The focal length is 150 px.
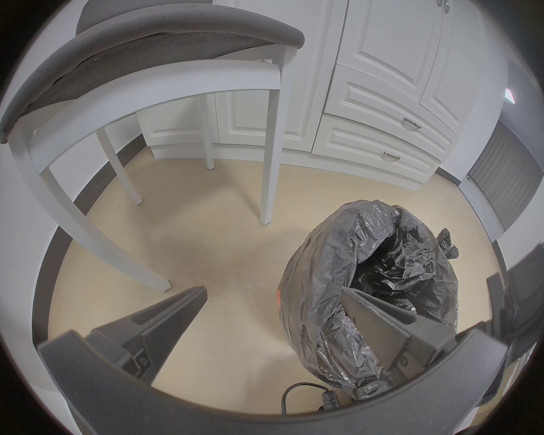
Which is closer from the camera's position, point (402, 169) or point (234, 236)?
point (234, 236)

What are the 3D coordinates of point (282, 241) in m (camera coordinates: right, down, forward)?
(0.031, 0.068, 0.418)

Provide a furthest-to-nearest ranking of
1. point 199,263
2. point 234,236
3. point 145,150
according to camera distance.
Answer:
1. point 145,150
2. point 234,236
3. point 199,263

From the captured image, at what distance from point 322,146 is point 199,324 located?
0.734 metres

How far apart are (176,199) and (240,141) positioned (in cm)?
35.1

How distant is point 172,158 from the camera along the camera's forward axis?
63.6cm

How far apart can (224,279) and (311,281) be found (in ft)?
0.907

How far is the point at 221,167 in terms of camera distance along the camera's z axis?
614 mm

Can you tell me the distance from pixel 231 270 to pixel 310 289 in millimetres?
277

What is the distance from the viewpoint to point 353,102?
15.94 inches

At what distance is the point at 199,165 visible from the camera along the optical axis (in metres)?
0.612

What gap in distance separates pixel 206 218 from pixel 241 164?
0.324 meters

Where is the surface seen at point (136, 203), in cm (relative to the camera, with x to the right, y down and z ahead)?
(-51.3, -5.6, 43.6)

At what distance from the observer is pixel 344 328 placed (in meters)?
0.097

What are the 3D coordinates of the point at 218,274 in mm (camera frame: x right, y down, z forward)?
(-133, 141, 343)

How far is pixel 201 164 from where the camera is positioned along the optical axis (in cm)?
61.8

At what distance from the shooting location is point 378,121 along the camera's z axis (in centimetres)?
43.7

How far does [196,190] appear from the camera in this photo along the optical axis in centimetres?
51.4

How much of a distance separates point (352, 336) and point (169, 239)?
47.2 cm

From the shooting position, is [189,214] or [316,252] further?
[189,214]

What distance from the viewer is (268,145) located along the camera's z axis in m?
0.258

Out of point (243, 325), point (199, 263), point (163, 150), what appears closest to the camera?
point (243, 325)
